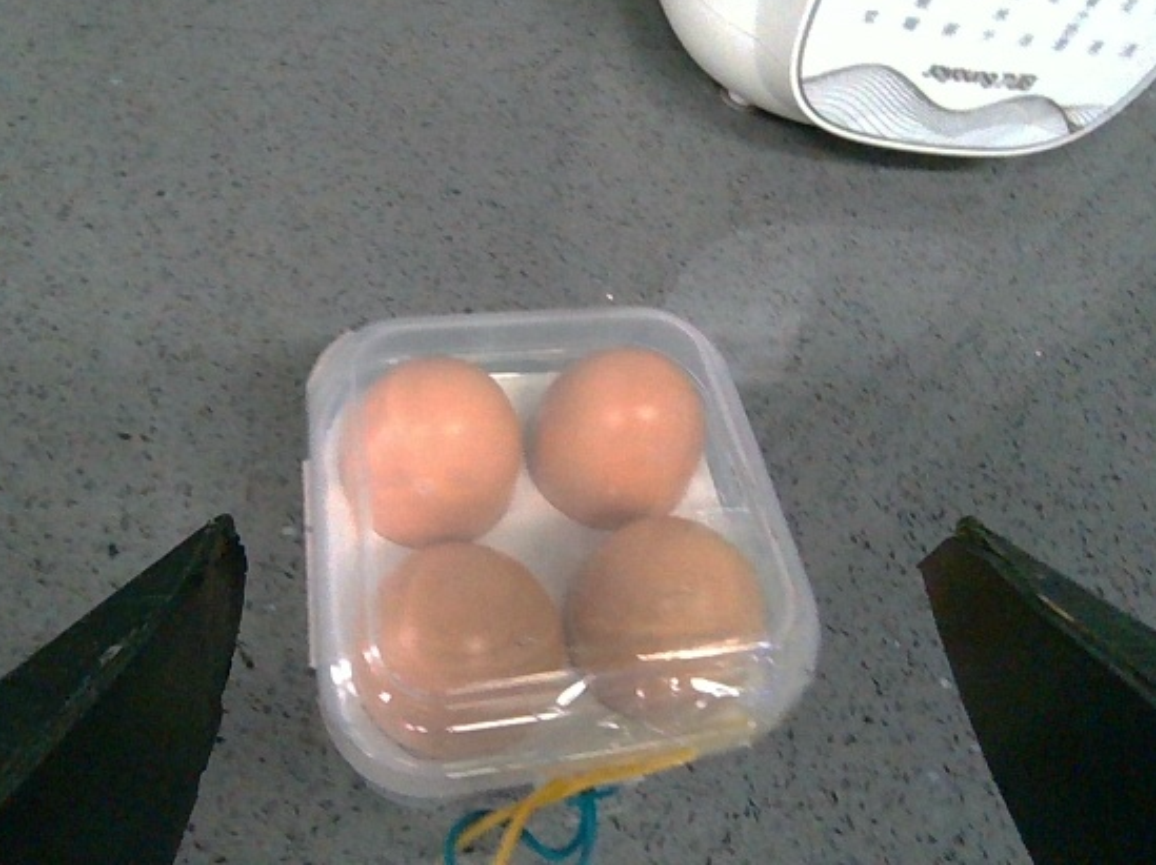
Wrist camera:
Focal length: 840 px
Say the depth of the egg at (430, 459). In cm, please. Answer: Approximately 17.1 centimetres.
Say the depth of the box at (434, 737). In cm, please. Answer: Approximately 15.3 centimetres.
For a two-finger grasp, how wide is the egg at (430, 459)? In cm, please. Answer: I'd estimate 3.8 centimetres.
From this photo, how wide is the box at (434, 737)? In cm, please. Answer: The box at (434, 737): about 9.7 centimetres.
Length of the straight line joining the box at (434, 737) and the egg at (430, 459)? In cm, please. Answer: About 5.2 centimetres, straight-line.
